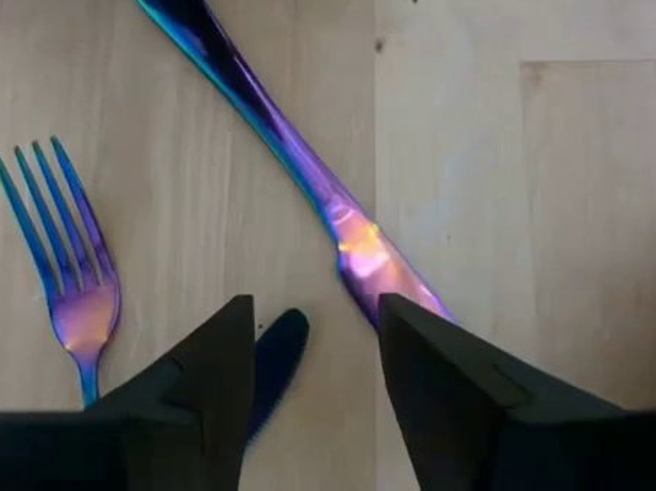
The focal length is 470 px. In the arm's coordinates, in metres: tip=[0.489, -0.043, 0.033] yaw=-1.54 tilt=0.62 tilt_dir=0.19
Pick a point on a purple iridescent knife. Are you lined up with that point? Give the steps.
Purple iridescent knife: pixel (377, 273)
Where the gripper would land, going straight down: (319, 322)
Error right in the picture ≈ 0.017 m
Error up in the picture ≈ 0.014 m
Picture right, in the arm's axes = (cos(yaw), sin(yaw)) = (cos(-1.54), sin(-1.54)) = (0.031, -1.000)
Picture up, in the arm's axes = (-sin(yaw), cos(yaw)) = (1.000, 0.031)
Move = error right · picture right + error up · picture up = 0.017 · (0.031, -1.000) + 0.014 · (1.000, 0.031) = (0.015, -0.017) m
Goal = tip + move = (0.489, -0.043) + (0.015, -0.017) = (0.504, -0.060) m
Distance to move = √(0.015² + (-0.017)²) = 0.023 m
Lined up (within 0.02 m)? 0.023 ≥ 0.02, so no
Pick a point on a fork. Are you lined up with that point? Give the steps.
Fork: pixel (81, 288)
Where the gripper would land, going straight down: (319, 322)
Error right in the picture ≈ -0.075 m
Error up in the picture ≈ 0.010 m
Picture right, in the arm's axes = (cos(yaw), sin(yaw)) = (cos(-1.54), sin(-1.54)) = (0.031, -1.000)
Picture up, in the arm's axes = (-sin(yaw), cos(yaw)) = (1.000, 0.031)
Move = error right · picture right + error up · picture up = -0.075 · (0.031, -1.000) + 0.010 · (1.000, 0.031) = (0.008, 0.075) m
Goal = tip + move = (0.489, -0.043) + (0.008, 0.075) = (0.497, 0.032) m
Distance to move = √(0.008² + 0.075²) = 0.075 m
Lined up (within 0.02 m)? 0.075 ≥ 0.02, so no
